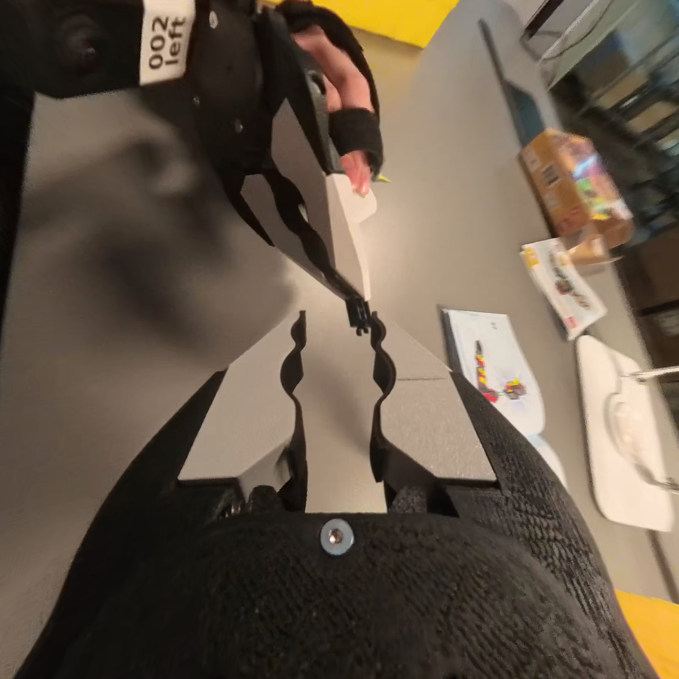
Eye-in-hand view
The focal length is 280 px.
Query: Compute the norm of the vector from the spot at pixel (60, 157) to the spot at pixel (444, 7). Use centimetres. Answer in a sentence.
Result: Going straight from the spot at pixel (60, 157) to the spot at pixel (444, 7) covers 48.1 cm.
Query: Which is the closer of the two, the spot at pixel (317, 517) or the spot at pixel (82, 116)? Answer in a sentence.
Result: Of the spot at pixel (317, 517) and the spot at pixel (82, 116), the one in front from the camera's view is the spot at pixel (317, 517).
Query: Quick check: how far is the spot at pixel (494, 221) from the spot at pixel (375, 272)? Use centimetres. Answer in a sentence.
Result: The vector from the spot at pixel (494, 221) to the spot at pixel (375, 272) has a length of 22.8 cm.
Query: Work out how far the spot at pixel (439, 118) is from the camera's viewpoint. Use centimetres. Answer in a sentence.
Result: The estimated depth of the spot at pixel (439, 118) from the camera is 39.0 cm.
